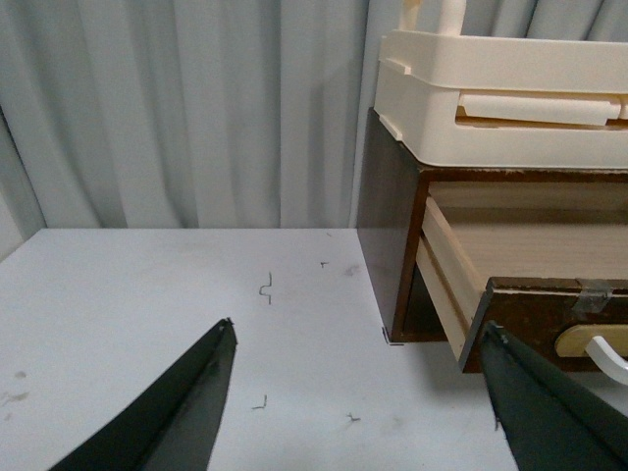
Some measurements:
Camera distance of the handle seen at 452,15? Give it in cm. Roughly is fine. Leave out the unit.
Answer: 30
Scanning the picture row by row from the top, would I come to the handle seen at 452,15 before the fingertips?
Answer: yes
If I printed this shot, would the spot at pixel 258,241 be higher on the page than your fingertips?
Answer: yes
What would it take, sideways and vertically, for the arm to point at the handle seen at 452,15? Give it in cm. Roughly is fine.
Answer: right by 10, up by 7
